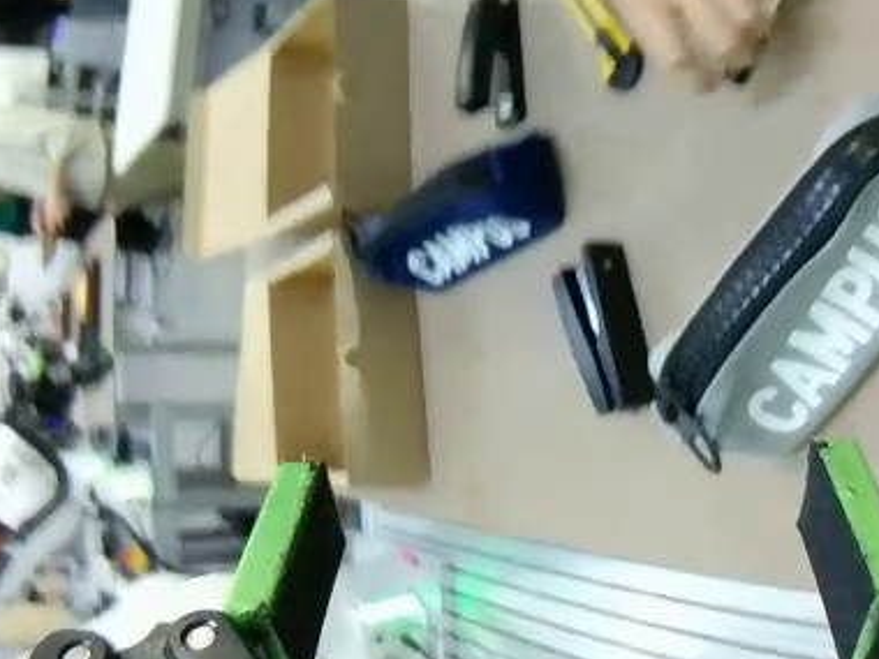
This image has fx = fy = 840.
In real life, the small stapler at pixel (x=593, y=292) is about 114 mm long.
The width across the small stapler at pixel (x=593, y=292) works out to 53 mm.
